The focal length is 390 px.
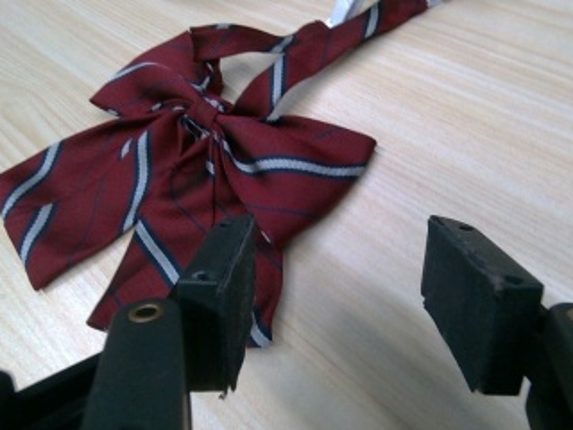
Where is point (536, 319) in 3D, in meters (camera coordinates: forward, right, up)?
(0.065, 0.043, -0.018)

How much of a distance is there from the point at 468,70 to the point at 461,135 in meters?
0.034

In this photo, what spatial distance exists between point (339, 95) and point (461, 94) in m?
0.050

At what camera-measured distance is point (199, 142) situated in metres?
0.159

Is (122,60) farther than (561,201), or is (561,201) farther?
(122,60)

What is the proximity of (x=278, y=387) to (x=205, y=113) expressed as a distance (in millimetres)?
108

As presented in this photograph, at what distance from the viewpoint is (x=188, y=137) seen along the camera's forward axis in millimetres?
166

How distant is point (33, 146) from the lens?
19.2cm

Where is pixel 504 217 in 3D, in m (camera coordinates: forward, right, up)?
(0.131, 0.075, -0.001)

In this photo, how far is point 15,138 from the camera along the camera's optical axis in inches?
7.76

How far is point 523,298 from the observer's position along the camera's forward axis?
0.064 metres

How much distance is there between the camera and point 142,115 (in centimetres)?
17.4

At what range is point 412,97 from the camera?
16.0 centimetres

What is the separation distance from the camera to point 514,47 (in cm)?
16.1

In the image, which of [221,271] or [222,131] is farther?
[222,131]

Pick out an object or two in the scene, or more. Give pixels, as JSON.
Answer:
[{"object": "bow tie", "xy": [183, 180]}]

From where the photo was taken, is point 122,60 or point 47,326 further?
point 122,60
